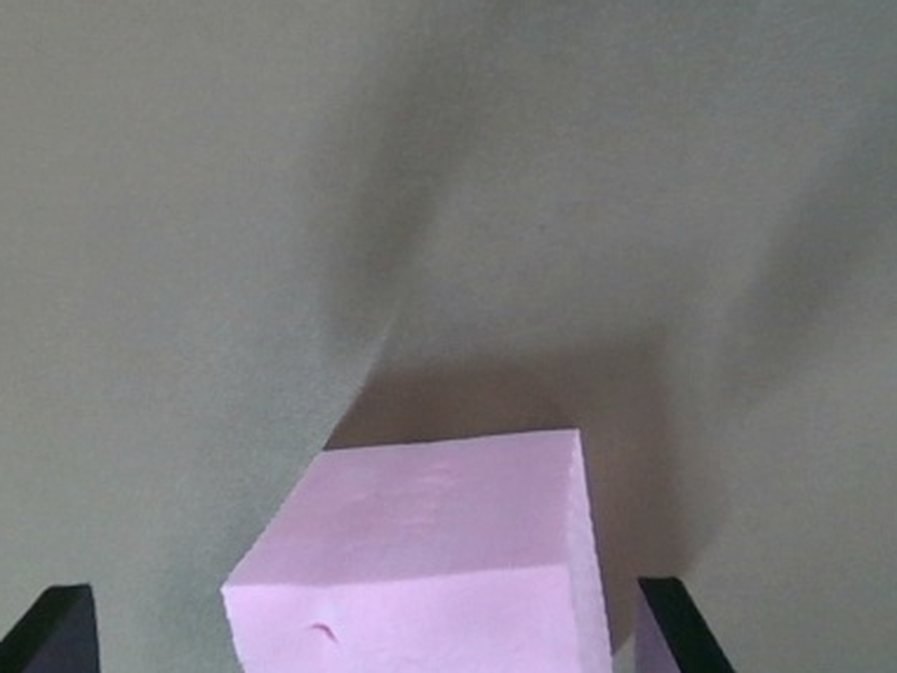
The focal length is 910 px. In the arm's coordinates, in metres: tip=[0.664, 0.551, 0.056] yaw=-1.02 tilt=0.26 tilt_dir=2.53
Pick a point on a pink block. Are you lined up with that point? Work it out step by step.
Pink block: pixel (413, 603)
Spot straight below the gripper: (366, 596)
Error right in the image ≈ 0.010 m
Error up in the image ≈ 0.002 m
Image right, in the arm's axes = (cos(yaw), sin(yaw)) = (cos(-1.02), sin(-1.02)) = (0.523, -0.852)
Image up, in the arm's axes = (-sin(yaw), cos(yaw)) = (0.852, 0.523)
Move = error right × image right + error up × image up = 0.010 × (0.523, -0.852) + 0.002 × (0.852, 0.523) = (0.007, -0.007) m
Goal = tip + move = (0.664, 0.551) + (0.007, -0.007) = (0.671, 0.544) m
Distance to move = √(0.007² + (-0.007)²) = 0.010 m
Lined up (within 0.02 m)? 0.010 < 0.02, so yes
